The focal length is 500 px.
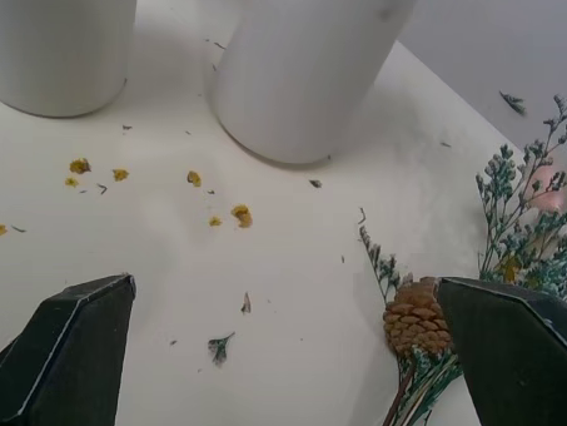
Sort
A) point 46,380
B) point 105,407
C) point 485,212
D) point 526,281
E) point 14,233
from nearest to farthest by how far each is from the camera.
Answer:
point 46,380, point 105,407, point 14,233, point 526,281, point 485,212

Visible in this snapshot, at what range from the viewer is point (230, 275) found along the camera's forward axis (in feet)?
0.764

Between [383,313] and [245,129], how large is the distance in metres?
0.116

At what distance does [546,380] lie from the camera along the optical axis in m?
0.072

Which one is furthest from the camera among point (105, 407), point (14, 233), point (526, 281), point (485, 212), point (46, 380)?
point (485, 212)

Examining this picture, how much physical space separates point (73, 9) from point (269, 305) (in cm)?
15.0

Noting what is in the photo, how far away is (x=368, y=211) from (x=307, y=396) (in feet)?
0.389

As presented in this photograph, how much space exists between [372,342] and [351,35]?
14.2 centimetres

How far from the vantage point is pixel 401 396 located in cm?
21.7

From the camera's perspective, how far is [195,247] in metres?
0.234

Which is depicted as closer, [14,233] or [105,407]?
[105,407]

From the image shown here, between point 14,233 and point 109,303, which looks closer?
point 109,303

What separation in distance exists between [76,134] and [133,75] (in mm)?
54

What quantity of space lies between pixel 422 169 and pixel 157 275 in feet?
0.639

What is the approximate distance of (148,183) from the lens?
242 mm

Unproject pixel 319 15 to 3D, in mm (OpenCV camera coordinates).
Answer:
(15, -81, 209)

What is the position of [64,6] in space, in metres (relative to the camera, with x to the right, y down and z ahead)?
(-0.085, -0.080, 0.191)

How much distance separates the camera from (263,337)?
8.74 inches

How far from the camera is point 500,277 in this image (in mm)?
251

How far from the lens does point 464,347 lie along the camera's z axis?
0.095 meters

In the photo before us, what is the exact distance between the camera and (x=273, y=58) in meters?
0.231

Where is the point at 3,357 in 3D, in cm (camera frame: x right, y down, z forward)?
(-3.8, 1.9, 6.3)

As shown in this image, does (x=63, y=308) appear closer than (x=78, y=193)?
Yes
